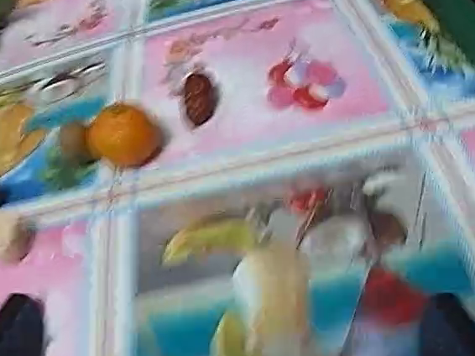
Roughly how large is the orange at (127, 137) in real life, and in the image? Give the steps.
Physical size ≈ 3.3 cm
Opposite edges: (93, 120), (157, 152)
Size in the image = √((157 − 93)² + (152 − 120)²) = 72 px
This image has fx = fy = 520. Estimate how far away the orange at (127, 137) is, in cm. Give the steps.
Depth = focal length × physical size ÷ size in the image = 520 × 3.3 ÷ 72 = 23.8 cm
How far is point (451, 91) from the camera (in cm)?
22.6
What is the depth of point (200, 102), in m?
0.249
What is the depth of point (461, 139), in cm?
20.3
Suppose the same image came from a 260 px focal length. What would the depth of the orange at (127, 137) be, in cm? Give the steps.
Depth = focal length × physical size ÷ size in the image = 260 × 3.3 ÷ 72 = 11.9 cm
